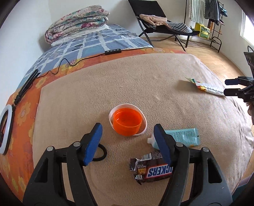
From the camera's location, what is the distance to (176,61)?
0.997 feet

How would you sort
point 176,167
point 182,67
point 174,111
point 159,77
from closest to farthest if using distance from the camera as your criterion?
1. point 176,167
2. point 174,111
3. point 159,77
4. point 182,67

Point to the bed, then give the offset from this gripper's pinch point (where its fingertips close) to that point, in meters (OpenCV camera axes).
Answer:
[143,79], offset (0.040, -0.088, 0.113)

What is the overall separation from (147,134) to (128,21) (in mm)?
1648

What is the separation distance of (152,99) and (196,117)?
0.107 meters

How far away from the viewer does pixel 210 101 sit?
0.196 metres

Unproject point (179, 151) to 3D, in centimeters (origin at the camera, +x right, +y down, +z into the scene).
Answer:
(4.1, 4.1, 6.1)

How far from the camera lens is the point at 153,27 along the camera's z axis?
0.707m

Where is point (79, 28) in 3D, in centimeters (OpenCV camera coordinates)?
(-49.2, -73.7, 72.2)

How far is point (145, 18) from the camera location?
81.5cm

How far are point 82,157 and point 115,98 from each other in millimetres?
156

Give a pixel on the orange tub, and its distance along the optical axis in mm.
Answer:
(126, 122), 154 mm

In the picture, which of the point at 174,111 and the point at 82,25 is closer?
the point at 174,111

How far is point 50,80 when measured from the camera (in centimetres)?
27.9

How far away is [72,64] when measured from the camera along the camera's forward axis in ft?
1.085

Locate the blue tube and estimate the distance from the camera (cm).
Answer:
[184,137], 14.1 cm

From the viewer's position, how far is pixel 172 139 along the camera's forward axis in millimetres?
77

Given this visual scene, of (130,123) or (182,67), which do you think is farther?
(182,67)

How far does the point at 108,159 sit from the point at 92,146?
78 millimetres

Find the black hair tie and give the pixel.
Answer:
(101, 153)

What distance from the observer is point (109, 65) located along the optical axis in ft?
0.887

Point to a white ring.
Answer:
[143,124]
